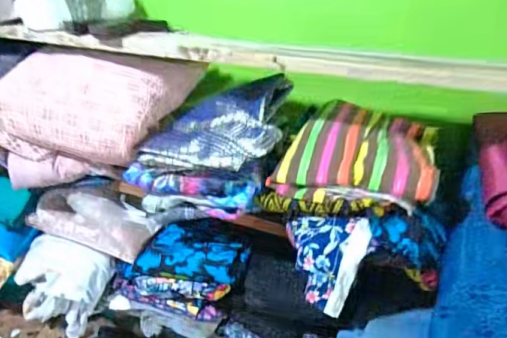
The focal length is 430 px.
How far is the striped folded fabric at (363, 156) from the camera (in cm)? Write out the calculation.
Opposite edges: (282, 155), (439, 177)
Actual size ≈ 21.8 cm
Size in pixels = sqrt((439 - 282)^2 + (177 - 155)^2) = 159 px
Depth = focal length * actual size / size in pixels = 430 * 21.8 / 159 = 59.0 cm
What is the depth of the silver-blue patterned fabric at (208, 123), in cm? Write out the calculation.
Opposite edges: (135, 156), (289, 93)
Actual size ≈ 24.2 cm
Size in pixels = sqrt((289 - 135)^2 + (156 - 93)^2) = 166 px
Depth = focal length * actual size / size in pixels = 430 * 24.2 / 166 = 62.7 cm
